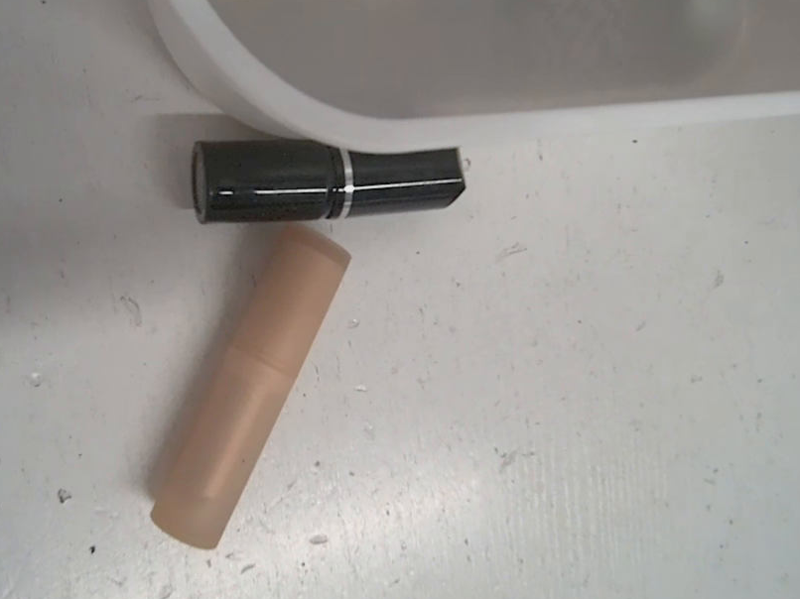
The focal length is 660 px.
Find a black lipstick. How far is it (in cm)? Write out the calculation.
Position in the image: (328, 178)
Edges: (191, 181), (466, 181)
Apparent span = 466 - 191 = 275 px
True span ≈ 8.0 cm
Distance from the camera = focal length · true span / apparent span = 660 · 8.0 / 275 = 19.2 cm
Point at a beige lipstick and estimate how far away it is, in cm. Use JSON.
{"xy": [251, 386], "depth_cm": 18.7}
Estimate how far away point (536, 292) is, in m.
0.24
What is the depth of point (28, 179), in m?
0.18
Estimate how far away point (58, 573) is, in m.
0.18
